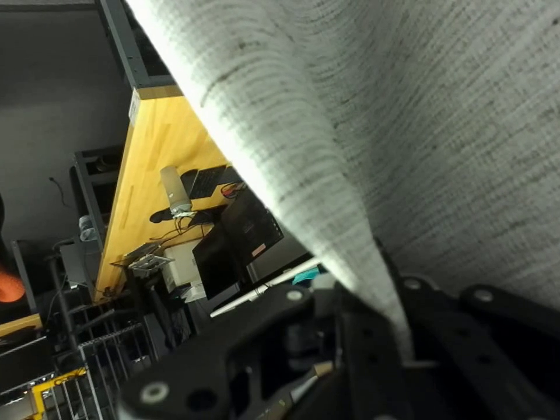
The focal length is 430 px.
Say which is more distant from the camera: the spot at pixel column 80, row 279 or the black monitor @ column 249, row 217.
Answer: spot at pixel column 80, row 279
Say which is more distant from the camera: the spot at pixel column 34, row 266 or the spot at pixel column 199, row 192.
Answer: spot at pixel column 34, row 266
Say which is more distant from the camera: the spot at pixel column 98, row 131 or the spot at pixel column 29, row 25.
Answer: spot at pixel column 98, row 131
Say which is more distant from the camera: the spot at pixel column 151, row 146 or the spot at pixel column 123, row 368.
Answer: spot at pixel column 123, row 368
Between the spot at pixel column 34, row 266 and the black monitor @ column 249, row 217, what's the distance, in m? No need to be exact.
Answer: 3.4
